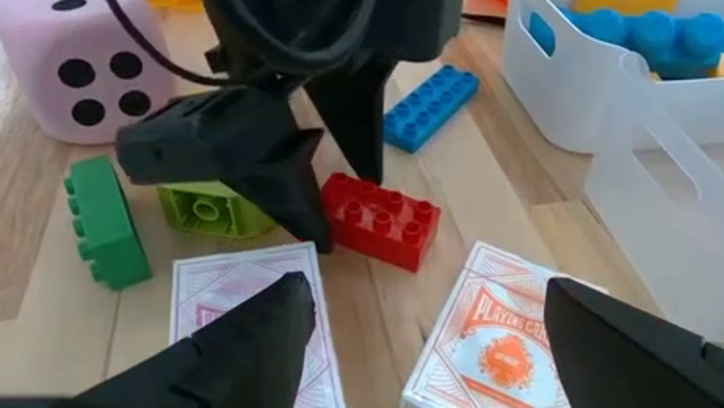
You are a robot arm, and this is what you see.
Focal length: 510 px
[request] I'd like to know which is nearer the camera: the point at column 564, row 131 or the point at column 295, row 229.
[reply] point at column 295, row 229
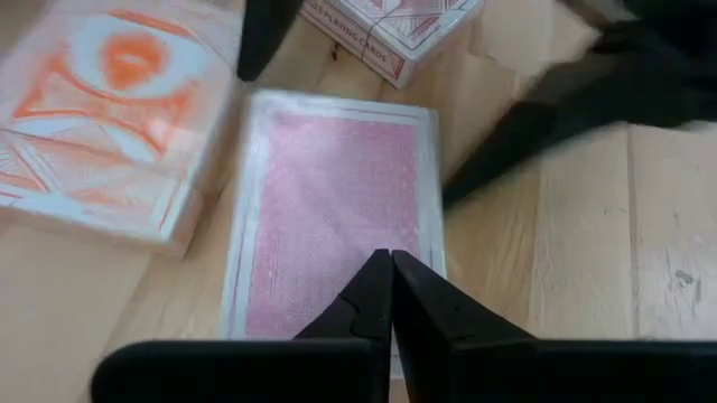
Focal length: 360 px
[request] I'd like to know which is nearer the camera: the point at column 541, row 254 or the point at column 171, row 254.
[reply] point at column 171, row 254
